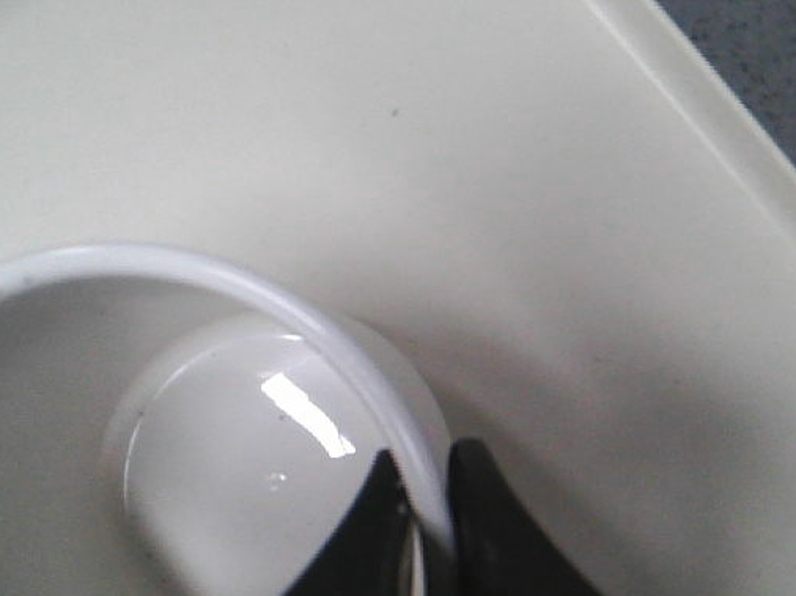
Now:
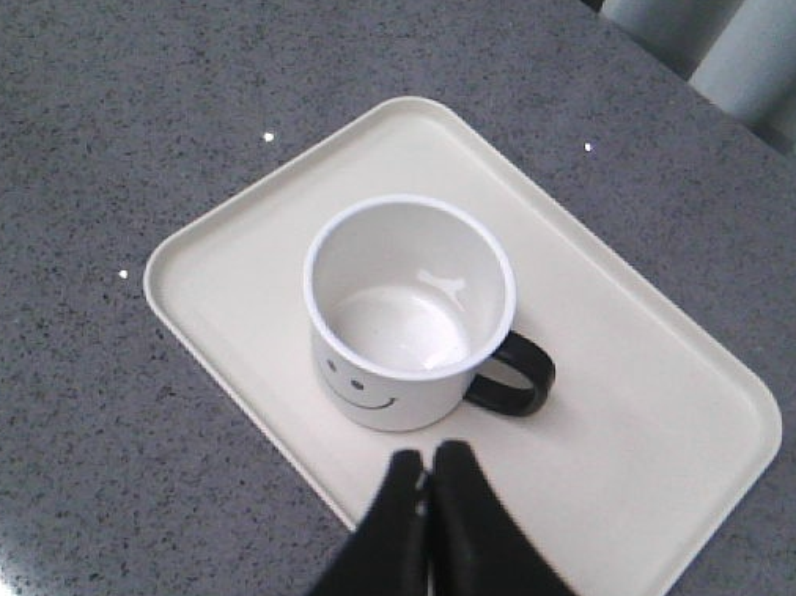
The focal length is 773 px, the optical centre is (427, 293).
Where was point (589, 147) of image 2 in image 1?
out of view
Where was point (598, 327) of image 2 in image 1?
[703, 298]
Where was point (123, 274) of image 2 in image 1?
out of view
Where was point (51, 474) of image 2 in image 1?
out of view
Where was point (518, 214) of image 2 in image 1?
[573, 24]
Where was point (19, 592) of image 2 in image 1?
out of view
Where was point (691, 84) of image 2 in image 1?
out of view
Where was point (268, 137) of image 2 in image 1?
out of view
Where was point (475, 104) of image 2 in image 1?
out of view
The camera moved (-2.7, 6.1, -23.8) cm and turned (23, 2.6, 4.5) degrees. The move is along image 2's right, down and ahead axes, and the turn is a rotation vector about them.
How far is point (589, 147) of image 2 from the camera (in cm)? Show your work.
Same point in image 1: out of view, so can't triangulate
Depth ~ 50.7 cm
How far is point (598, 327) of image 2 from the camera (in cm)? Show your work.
Same point in image 1: (703, 298)
Lens distortion: small
With the camera's turn undone = (703, 298) rotated by (-23, -2.6, -4.5) degrees = (697, 601)
Disparity in y = 601 - 327 = 274 px
Pixels from centre = 601 - 293 = 308 px
Depth = (focal length * move down - pixels from centre * move ahead) / disparity = (773 * 6.1 - 308 * (-23.8)) / 274 = (4715.3 - (-7330.4)) / 274 = 12045.7 / 274 = 44.0 cm
